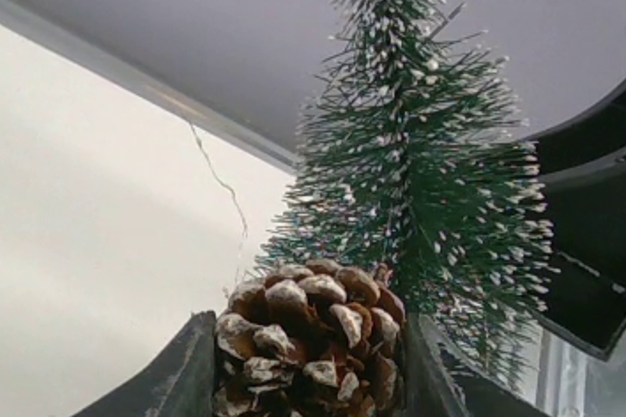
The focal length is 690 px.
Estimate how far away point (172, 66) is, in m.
0.69
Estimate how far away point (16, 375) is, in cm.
44.3
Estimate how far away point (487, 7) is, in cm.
56.3
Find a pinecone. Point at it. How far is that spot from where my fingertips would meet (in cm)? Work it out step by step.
Where the fingertips would meet: pixel (317, 333), depth ≈ 14.9 cm
Pinecone: pixel (317, 306), depth ≈ 13.8 cm
Forward = object depth - fingertip depth = 13.8 - 14.9 = -1.1 cm
Right of the fingertips ≈ 0.0 cm
Down from the fingertips ≈ -0.7 cm
Straight-line distance = √(forward² + right² + down²) = √((-1.1)² + 0.0² + (-0.7)²) = 1.3 cm
